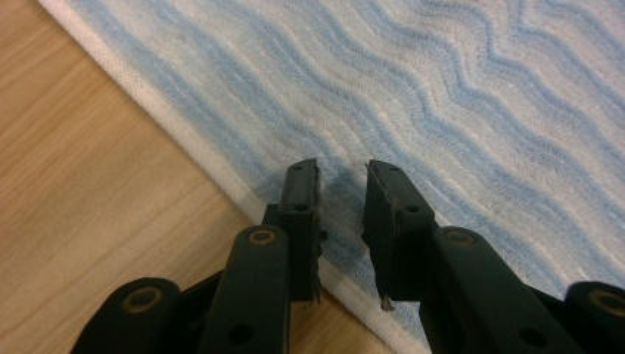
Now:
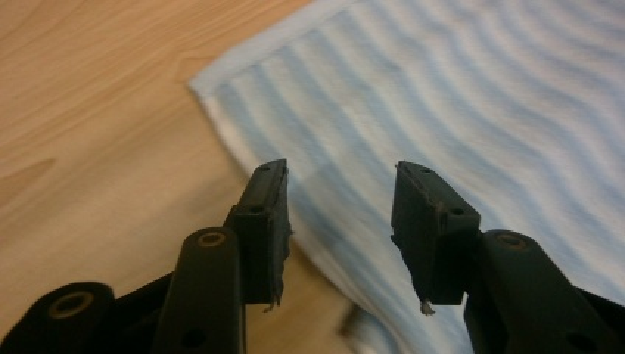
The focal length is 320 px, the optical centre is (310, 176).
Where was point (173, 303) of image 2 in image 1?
on the gripper
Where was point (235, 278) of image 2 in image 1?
on the gripper
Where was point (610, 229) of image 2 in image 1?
hidden
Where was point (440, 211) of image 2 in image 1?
on the gripper
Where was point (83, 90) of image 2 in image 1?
out of view
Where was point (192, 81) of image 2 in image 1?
out of view
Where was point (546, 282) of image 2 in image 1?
on the gripper
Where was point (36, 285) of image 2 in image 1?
out of view
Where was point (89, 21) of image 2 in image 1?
out of view
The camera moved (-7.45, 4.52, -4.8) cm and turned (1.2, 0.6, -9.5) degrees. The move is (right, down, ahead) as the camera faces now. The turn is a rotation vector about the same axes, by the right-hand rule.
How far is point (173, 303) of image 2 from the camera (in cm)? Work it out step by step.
Same point in image 1: it moves with the camera, so can't triangulate
Depth ≈ 5.5 cm
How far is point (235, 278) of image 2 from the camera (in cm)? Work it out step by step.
Same point in image 1: it moves with the camera, so can't triangulate
Depth ≈ 6.0 cm
